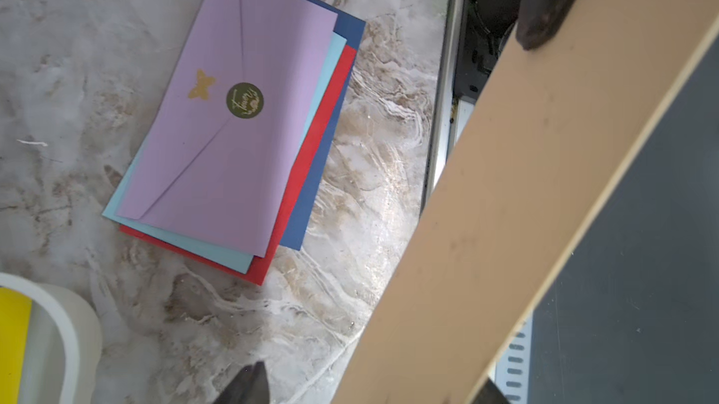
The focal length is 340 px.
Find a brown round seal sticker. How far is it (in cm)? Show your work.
Position in the image: (245, 100)
Edge pixels: (226, 100), (263, 100)
Size in the image = 263 - 226 = 37 px
Real size ~ 3.0 cm
Distance from the camera = focal length * real size / size in the image = 340 * 3.0 / 37 = 27.6 cm
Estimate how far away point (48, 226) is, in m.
0.234
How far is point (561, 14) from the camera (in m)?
0.096
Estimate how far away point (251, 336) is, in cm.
26.1
